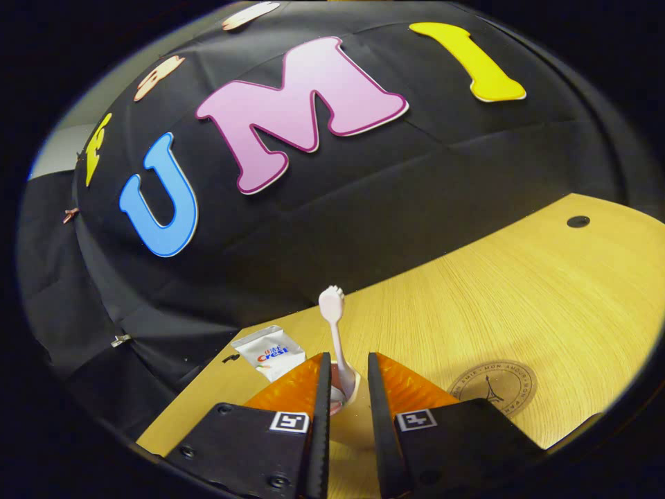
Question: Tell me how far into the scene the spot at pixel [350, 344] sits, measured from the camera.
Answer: Close to 0.328 m.

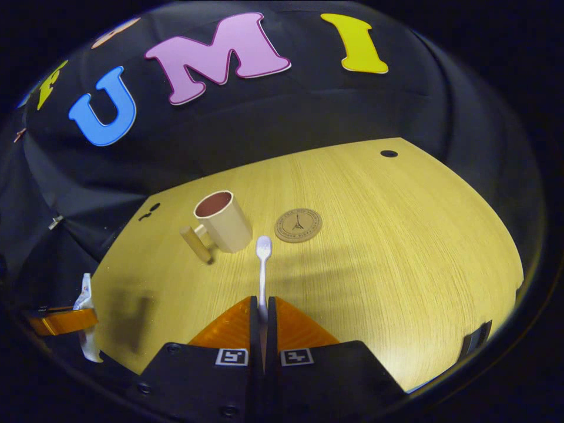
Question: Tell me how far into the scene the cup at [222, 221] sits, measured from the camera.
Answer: Close to 0.283 m.

